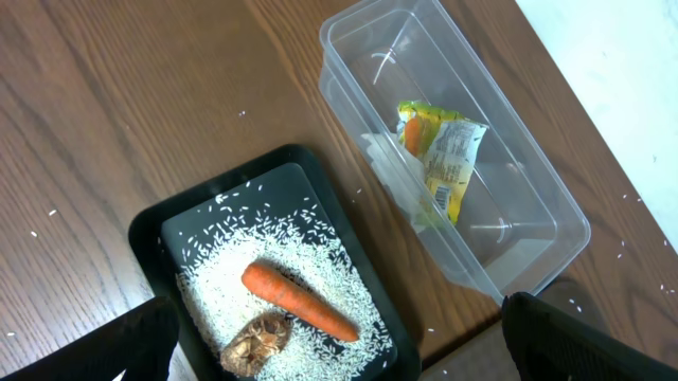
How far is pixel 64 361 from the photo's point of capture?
2.38 inches

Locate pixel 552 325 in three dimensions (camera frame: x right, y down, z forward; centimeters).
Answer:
(4.7, 3.0, 7.5)

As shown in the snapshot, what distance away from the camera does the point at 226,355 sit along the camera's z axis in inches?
12.72

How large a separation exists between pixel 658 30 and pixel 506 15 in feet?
0.573

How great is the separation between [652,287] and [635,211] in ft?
0.346

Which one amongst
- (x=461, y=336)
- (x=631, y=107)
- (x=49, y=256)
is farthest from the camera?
(x=631, y=107)

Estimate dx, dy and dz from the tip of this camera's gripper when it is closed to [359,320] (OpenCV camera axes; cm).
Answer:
(2.1, 10.6, 27.7)

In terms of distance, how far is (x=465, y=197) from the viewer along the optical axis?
0.425 m

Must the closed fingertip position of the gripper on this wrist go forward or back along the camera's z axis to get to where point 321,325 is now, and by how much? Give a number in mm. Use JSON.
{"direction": "forward", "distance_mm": 251}

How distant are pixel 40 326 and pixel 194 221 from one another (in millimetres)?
161

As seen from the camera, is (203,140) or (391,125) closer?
(203,140)

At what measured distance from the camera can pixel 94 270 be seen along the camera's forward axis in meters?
0.329

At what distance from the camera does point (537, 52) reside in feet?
1.610

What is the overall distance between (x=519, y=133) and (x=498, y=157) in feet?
0.136

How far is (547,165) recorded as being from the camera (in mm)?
348

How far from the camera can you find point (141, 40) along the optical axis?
0.372 meters

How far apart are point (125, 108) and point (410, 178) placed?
0.303m

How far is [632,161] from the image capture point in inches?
18.64

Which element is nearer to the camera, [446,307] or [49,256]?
[49,256]

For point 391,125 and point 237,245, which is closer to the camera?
point 237,245

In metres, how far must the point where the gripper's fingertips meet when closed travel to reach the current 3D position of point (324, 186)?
0.281

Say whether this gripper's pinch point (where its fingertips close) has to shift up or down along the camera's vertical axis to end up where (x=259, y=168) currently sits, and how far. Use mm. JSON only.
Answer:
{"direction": "up", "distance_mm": 57}

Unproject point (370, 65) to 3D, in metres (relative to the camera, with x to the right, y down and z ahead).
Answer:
(0.036, -0.157, 0.429)

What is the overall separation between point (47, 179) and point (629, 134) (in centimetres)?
69.3

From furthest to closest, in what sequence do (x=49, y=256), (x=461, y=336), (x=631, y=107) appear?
(x=631, y=107)
(x=461, y=336)
(x=49, y=256)

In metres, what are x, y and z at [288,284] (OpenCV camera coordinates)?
(-0.052, 0.092, 0.340)

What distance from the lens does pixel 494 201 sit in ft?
1.408
